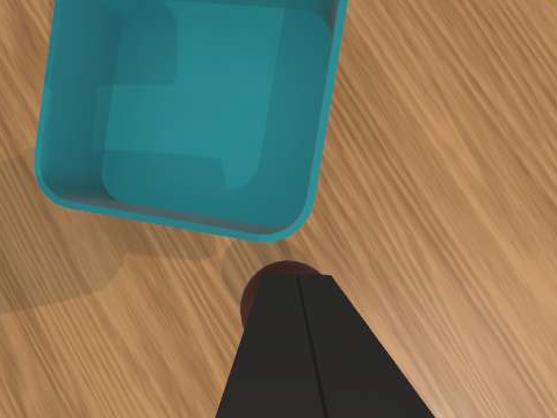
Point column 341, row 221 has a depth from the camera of 0.170 meters.
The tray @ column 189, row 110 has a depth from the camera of 0.172 meters.
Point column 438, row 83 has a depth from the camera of 0.167 meters.
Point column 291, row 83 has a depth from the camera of 0.168 meters.
